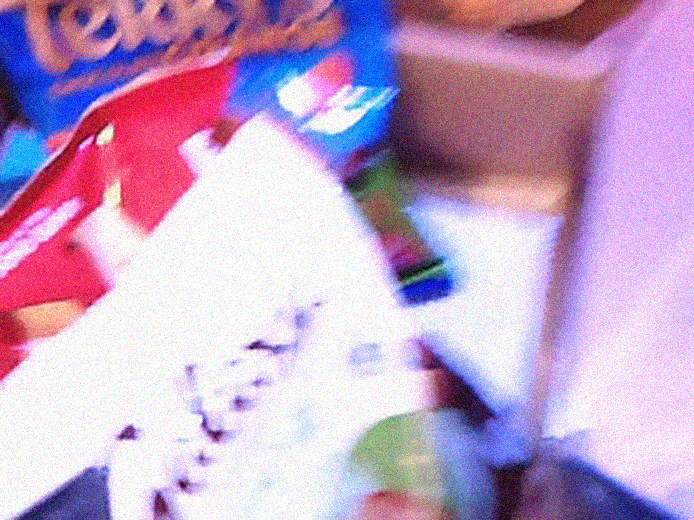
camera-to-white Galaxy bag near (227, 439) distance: 0.243 m
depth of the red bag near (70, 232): 0.273 m
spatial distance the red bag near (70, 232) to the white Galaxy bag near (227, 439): 0.071 m
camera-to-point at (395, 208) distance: 0.315 m
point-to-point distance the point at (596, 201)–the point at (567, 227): 0.013 m
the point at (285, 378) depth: 0.251 m
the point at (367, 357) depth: 0.260 m
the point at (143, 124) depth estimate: 0.276 m
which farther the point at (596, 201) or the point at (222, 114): the point at (596, 201)
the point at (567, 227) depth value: 0.339 m
